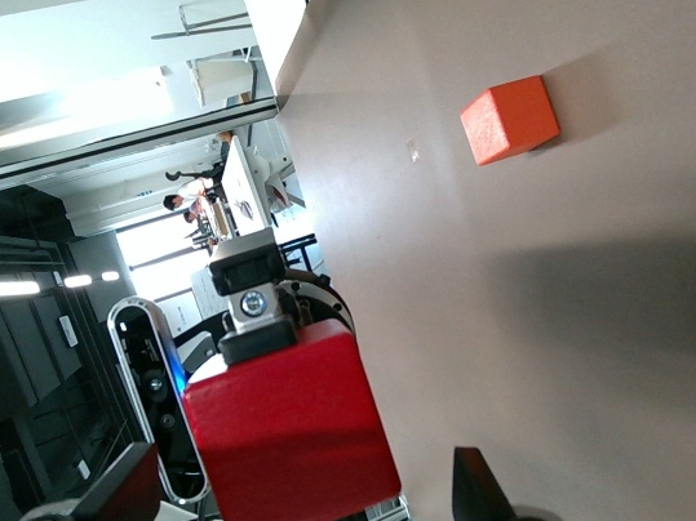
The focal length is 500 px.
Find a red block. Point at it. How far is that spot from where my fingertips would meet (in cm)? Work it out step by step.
Where the fingertips would meet: at (311, 458), depth ≈ 16.4 cm
Red block: at (511, 119), depth ≈ 36.6 cm
Ahead = object depth - fingertip depth = 36.6 - 16.4 = 20.2 cm
Right of the fingertips ≈ 13.4 cm
Down from the fingertips ≈ -17.6 cm
Total distance = √(ahead² + right² + down²) = √(20.2² + 13.4² + (-17.6)²) = 30.0 cm
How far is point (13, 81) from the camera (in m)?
2.518
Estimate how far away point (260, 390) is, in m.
0.171
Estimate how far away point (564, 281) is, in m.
0.429
